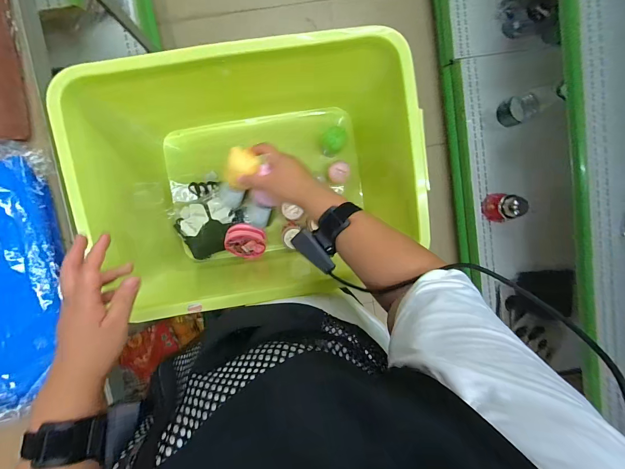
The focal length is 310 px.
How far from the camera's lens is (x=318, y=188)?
430 millimetres

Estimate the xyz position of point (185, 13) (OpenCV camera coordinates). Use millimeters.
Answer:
(-470, -814, 1147)

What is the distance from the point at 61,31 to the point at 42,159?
0.66 metres

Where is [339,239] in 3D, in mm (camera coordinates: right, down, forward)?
(35, 6, 404)

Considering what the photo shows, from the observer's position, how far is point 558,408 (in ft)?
0.56

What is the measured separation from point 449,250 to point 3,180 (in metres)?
1.27

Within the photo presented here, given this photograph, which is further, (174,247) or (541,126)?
(541,126)

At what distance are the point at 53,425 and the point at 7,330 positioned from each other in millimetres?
262

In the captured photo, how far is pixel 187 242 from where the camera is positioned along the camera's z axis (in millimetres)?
741

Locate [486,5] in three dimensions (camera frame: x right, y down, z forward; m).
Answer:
(0.550, -0.723, 0.982)

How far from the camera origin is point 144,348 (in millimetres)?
1024

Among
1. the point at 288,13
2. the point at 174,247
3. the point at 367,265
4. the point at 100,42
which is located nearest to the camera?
the point at 367,265

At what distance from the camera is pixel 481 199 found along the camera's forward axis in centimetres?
108.3

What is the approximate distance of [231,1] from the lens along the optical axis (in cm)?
119.6

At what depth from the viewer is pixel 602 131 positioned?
0.70 metres

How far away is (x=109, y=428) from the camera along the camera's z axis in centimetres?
30.8

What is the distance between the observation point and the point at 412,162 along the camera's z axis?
0.49 m

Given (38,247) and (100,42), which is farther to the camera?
(100,42)

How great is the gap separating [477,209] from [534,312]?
1.326ft

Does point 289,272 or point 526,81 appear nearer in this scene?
point 289,272

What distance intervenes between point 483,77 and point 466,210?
1.460 feet

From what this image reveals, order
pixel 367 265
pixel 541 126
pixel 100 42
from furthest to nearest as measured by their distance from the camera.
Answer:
1. pixel 100 42
2. pixel 541 126
3. pixel 367 265

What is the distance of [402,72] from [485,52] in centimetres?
76.8
